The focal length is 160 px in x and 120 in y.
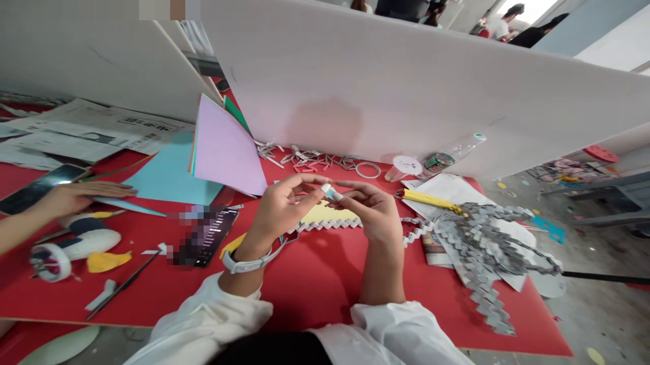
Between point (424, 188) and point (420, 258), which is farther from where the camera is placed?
point (424, 188)

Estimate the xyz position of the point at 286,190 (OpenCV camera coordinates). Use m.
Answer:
(-0.050, 0.010, 0.192)

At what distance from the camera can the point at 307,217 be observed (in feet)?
1.451

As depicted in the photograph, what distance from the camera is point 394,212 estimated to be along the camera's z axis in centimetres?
21.2

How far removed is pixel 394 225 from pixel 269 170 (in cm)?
41.4

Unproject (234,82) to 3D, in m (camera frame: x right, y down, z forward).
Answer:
(-0.209, -0.300, 0.355)

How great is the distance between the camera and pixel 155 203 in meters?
0.371

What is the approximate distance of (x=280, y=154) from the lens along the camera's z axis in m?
0.543

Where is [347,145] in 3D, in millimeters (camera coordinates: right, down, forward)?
(64, -166, 516)

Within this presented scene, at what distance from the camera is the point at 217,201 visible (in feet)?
1.362

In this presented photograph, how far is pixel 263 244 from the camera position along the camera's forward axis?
190 millimetres

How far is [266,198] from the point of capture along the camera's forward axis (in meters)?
0.188

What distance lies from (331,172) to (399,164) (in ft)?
0.681

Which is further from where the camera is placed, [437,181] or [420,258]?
[437,181]

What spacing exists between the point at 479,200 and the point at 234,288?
0.745m

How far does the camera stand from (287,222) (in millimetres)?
188

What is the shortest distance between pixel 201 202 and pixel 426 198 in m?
0.625

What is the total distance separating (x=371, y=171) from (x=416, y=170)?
0.141m

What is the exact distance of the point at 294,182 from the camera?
19.7 centimetres

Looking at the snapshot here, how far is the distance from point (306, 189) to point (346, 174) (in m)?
0.316
